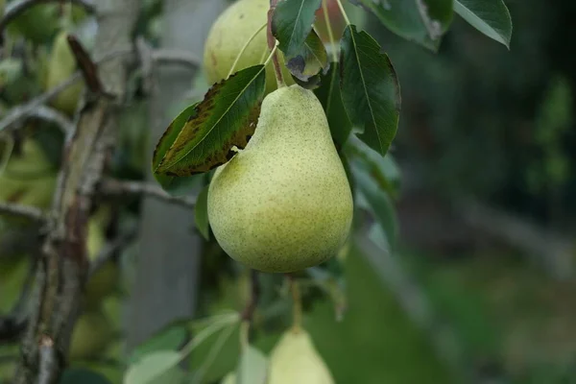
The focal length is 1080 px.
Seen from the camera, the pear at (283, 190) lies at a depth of 0.567 m.
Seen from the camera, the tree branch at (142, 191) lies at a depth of 0.802 m.
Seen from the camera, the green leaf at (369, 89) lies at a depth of 0.588 m.
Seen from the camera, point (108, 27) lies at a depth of 0.862 m.
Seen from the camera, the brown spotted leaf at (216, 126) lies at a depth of 0.578 m.
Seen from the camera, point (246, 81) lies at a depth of 0.582 m.
